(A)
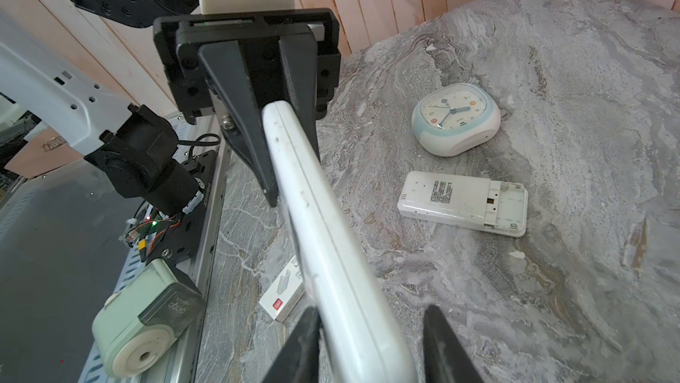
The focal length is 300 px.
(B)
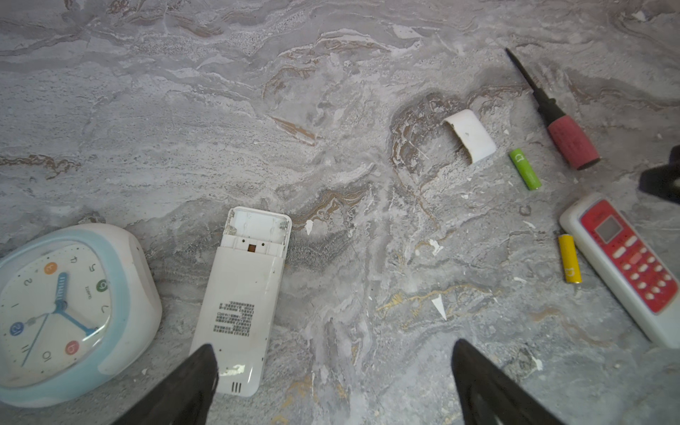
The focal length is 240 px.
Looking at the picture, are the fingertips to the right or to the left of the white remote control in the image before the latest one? left
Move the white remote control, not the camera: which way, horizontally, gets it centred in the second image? left
